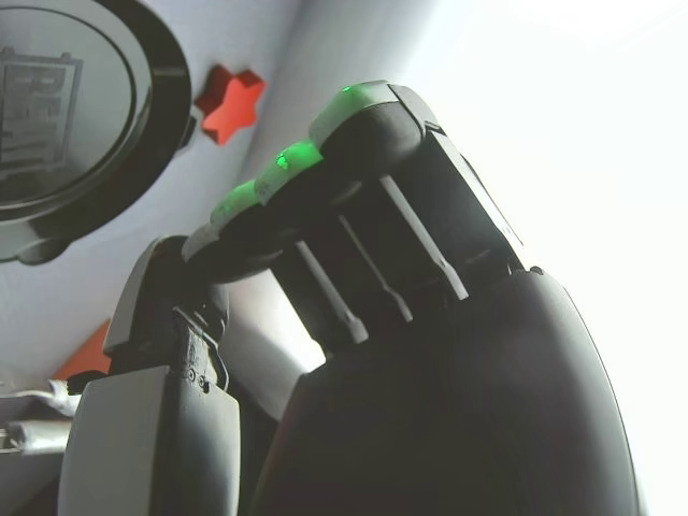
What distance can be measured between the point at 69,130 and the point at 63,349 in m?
0.25

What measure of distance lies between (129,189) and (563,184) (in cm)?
33.1

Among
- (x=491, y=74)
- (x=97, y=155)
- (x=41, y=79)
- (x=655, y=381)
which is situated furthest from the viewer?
(x=655, y=381)

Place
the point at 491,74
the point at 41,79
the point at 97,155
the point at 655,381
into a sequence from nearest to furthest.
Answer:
the point at 41,79
the point at 97,155
the point at 491,74
the point at 655,381

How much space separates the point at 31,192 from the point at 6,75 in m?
0.07

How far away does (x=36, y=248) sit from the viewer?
203 millimetres

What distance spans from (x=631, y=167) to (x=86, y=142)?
37.2 cm

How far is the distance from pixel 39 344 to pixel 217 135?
23.7 centimetres

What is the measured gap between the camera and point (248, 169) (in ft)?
1.26

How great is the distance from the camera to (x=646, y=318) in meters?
0.33

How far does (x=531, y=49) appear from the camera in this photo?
0.26m

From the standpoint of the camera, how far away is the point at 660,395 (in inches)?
14.51

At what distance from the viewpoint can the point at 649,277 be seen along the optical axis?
12.22 inches

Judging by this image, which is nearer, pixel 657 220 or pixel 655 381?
pixel 657 220

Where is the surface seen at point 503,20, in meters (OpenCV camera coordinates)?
(0.097, -0.182, 0.251)

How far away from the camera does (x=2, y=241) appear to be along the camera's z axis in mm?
188

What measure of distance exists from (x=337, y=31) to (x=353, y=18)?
0.02m

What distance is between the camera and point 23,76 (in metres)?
0.15

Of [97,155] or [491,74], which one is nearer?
[97,155]

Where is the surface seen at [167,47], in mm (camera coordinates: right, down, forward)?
(-108, -123, 189)

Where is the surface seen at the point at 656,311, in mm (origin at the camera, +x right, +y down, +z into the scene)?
(266, 34, 324)

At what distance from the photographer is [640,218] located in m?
0.29

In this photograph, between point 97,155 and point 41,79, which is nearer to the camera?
point 41,79
